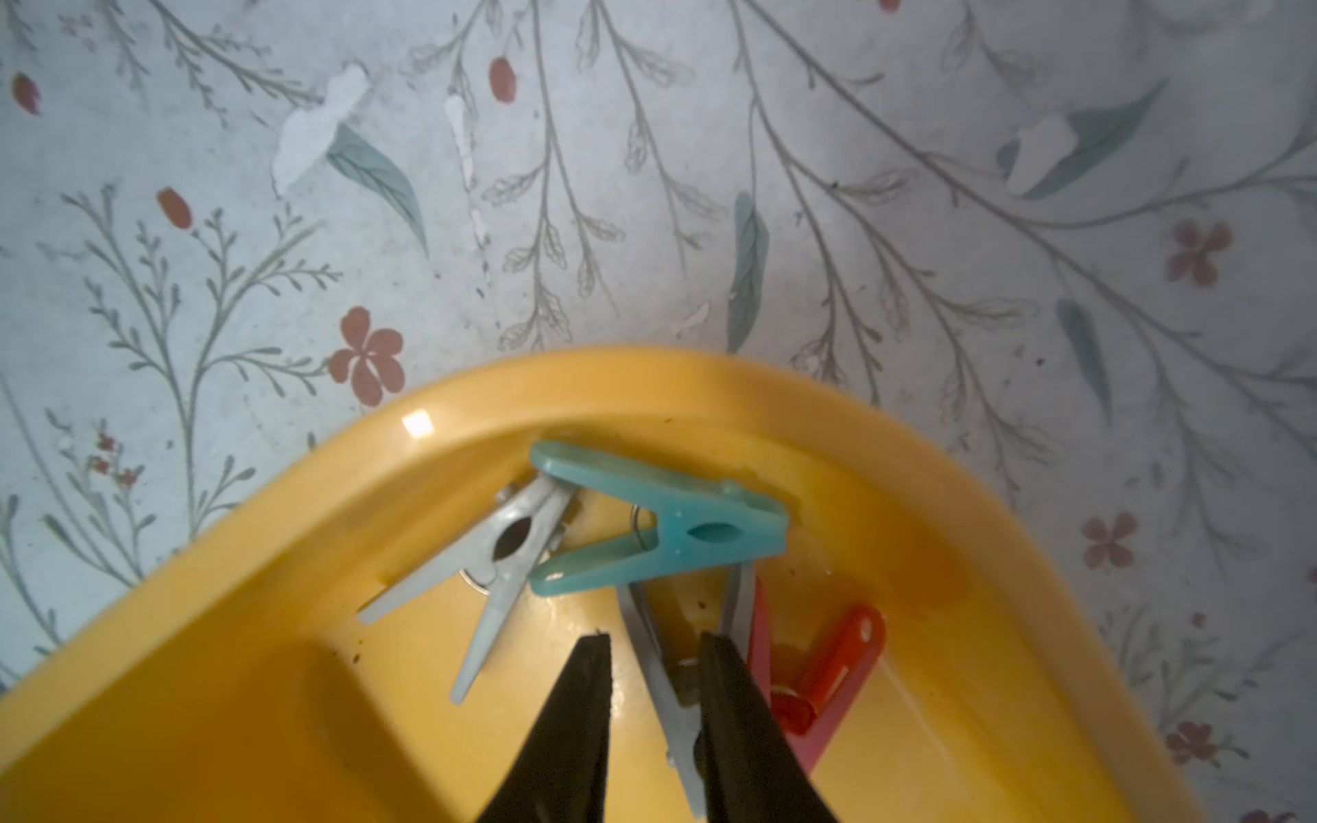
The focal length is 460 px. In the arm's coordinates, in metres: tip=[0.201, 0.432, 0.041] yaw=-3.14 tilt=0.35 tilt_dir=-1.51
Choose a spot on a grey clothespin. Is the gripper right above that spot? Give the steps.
Grey clothespin: at (673, 713)
Spot straight below the gripper: (656, 648)
Error right in the picture ≈ 0.004 m
Error up in the picture ≈ -0.014 m
Picture right, in the arm's axes = (cos(yaw), sin(yaw)) = (cos(-3.14), sin(-3.14)) = (-1.000, -0.002)
Picture up, in the arm's axes = (-sin(yaw), cos(yaw)) = (0.002, -1.000)
Move = error right × picture right + error up × picture up = 0.004 × (-1.000, -0.002) + (-0.014) × (0.002, -1.000) = (-0.004, 0.014) m
Target = tip + move = (0.201, 0.432) + (-0.004, 0.014) = (0.197, 0.446) m
Distance to move = √((-0.004)² + 0.014²) = 0.015 m
Lined up (within 0.02 m)? 0.015 < 0.02, so yes
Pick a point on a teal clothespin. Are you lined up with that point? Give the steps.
Teal clothespin: at (671, 531)
Spot straight below the gripper: (656, 648)
Error right in the picture ≈ 0.003 m
Error up in the picture ≈ 0.025 m
Picture right, in the arm's axes = (cos(yaw), sin(yaw)) = (cos(-3.14), sin(-3.14)) = (-1.000, -0.002)
Picture up, in the arm's axes = (-sin(yaw), cos(yaw)) = (0.002, -1.000)
Move = error right × picture right + error up × picture up = 0.003 × (-1.000, -0.002) + 0.025 × (0.002, -1.000) = (-0.003, -0.025) m
Target = tip + move = (0.201, 0.432) + (-0.003, -0.025) = (0.198, 0.407) m
Distance to move = √((-0.003)² + (-0.025)²) = 0.025 m
Lined up (within 0.02 m)? 0.025 ≥ 0.02, so no
